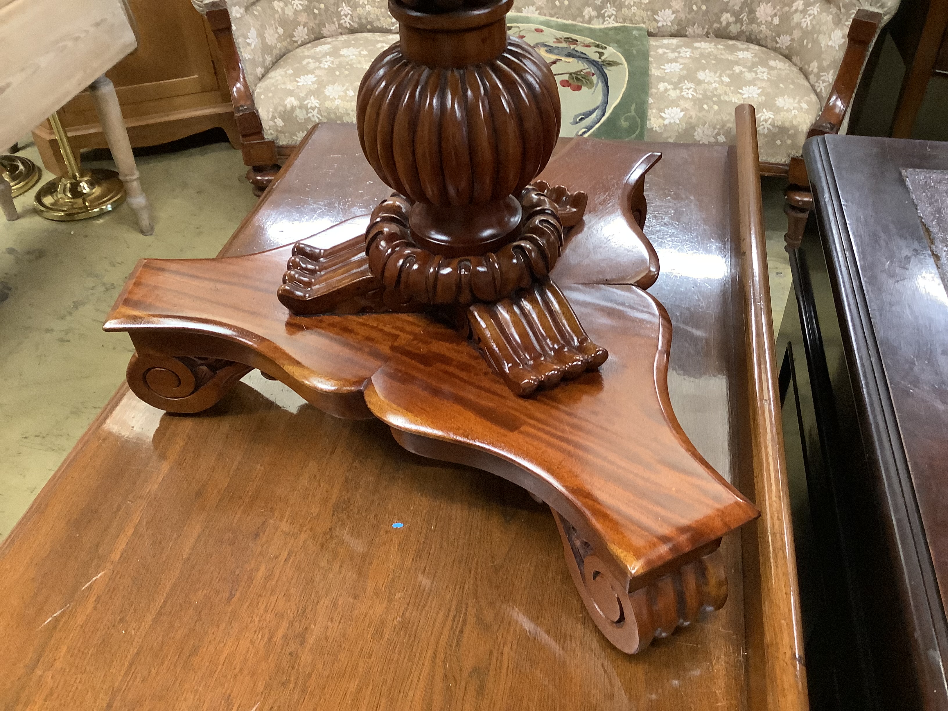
Need to know how long the fluted bulbous carving at 459,125 is before moving on. Answer in cm. Just the number. 19.2
How long would a straight line from the carved scroll foot at 646,600 to the fluted bulbous carving at 459,125 be? Answer in cm. Just the number. 47.2
